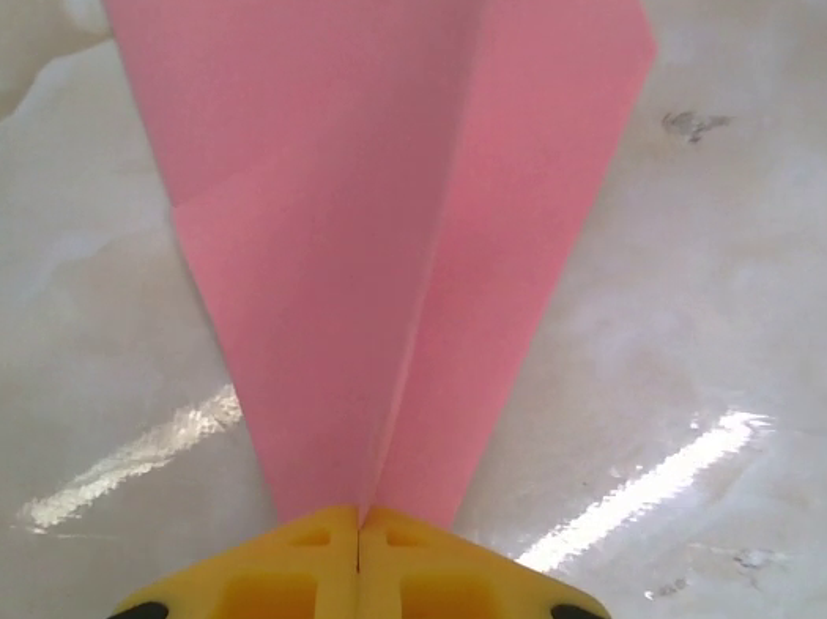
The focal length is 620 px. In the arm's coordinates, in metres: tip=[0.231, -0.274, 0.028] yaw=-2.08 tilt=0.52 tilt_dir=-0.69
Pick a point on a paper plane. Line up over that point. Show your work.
Paper plane: pixel (380, 196)
Spot straight below the gripper: (350, 509)
Offset right in the picture ≈ 0.005 m
Offset up in the picture ≈ 0.057 m
Picture right, in the arm's axes = (cos(yaw), sin(yaw)) = (cos(-2.08), sin(-2.08)) = (-0.487, -0.873)
Picture up, in the arm's axes = (-sin(yaw), cos(yaw)) = (0.873, -0.487)
Move = offset right * picture right + offset up * picture up = 0.005 * (-0.487, -0.873) + 0.057 * (0.873, -0.487) = (0.047, -0.032) m
Goal = tip + move = (0.231, -0.274) + (0.047, -0.032) = (0.278, -0.306) m
Distance to move = sqrt(0.047^2 + (-0.032)^2) = 0.057 m
Already lined up (within 0.02 m)? 0.057 >= 0.02, so no
